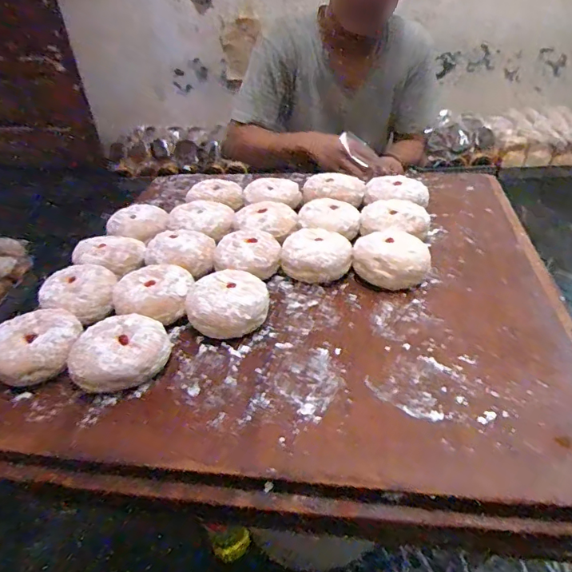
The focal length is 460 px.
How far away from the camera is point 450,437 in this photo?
364 millimetres

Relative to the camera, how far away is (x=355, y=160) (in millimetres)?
936

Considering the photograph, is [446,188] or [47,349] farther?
[446,188]

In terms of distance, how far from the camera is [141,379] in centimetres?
42.0

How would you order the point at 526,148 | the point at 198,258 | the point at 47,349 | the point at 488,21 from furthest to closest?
the point at 488,21, the point at 526,148, the point at 198,258, the point at 47,349

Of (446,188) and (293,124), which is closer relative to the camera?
(446,188)

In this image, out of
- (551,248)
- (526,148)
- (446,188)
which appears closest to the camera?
(446,188)

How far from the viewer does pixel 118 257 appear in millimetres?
553

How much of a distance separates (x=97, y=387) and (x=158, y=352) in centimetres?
6.0

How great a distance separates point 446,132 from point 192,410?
5.730 feet

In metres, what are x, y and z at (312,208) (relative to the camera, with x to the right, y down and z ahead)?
(0.036, -0.103, 0.618)

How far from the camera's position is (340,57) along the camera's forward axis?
3.453 feet

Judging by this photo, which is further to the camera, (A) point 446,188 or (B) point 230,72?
(B) point 230,72

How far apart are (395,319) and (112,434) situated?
29.1 centimetres

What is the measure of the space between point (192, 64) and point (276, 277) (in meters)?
1.942

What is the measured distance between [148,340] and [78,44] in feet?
8.081

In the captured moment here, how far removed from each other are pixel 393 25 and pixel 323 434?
0.961 metres

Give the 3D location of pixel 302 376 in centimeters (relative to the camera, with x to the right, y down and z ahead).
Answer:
(1.5, 8.3, 42.3)

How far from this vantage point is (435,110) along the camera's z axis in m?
1.990

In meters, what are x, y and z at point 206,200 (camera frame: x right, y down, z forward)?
(-0.115, -0.123, 0.666)

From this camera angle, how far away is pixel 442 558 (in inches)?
28.99

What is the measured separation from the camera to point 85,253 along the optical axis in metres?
0.552

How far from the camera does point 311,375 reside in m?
0.425
